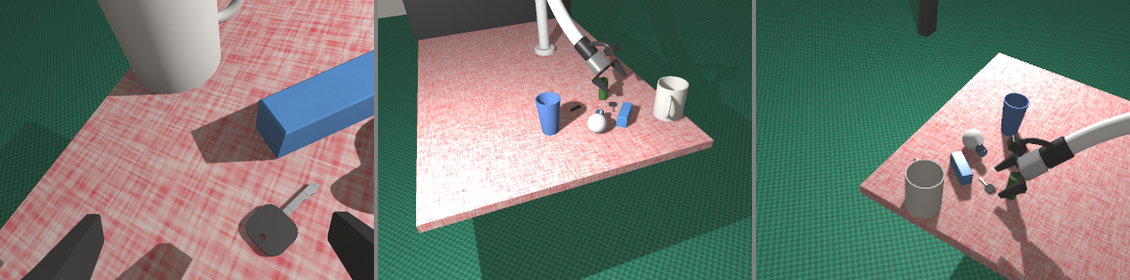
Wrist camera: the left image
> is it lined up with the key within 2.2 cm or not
nope
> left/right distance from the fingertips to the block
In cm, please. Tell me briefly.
About 6.7 cm to the right, I think.
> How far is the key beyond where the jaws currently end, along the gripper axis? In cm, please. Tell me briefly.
4.0 cm forward.
